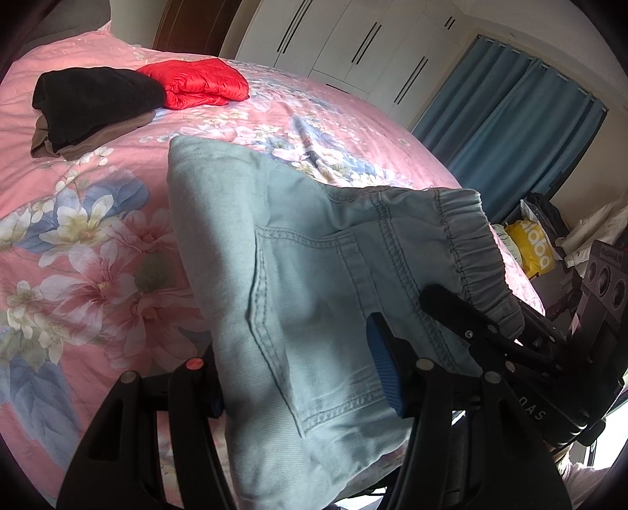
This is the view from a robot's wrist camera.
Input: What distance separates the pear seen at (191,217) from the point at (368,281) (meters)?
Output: The camera can't see the pear from here.
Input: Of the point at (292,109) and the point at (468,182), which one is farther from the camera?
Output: Depth comparison of the point at (468,182) and the point at (292,109): the farther is the point at (468,182).
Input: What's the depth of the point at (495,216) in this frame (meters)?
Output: From the lens, the point at (495,216) is about 1.745 m away.
